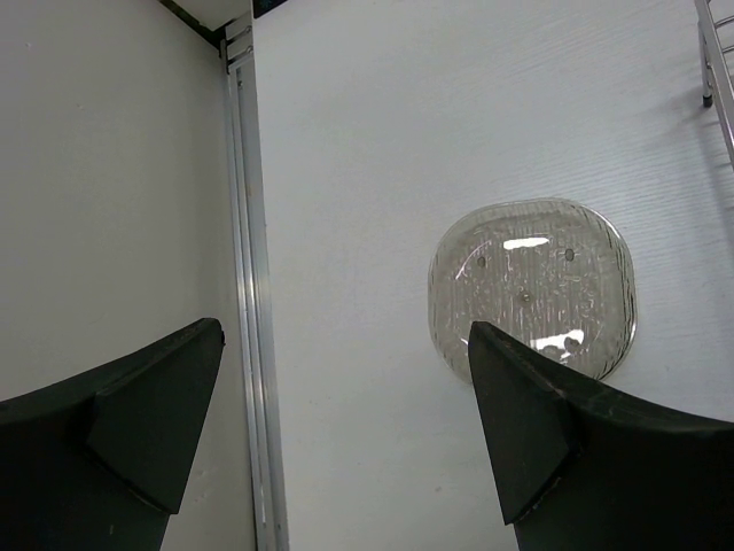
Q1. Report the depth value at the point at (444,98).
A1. About 400 millimetres.

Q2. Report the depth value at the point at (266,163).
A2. About 496 millimetres.

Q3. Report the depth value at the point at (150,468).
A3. About 103 millimetres.

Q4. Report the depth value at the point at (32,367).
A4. About 335 millimetres.

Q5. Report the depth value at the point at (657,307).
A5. About 302 millimetres.

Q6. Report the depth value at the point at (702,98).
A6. About 306 millimetres.

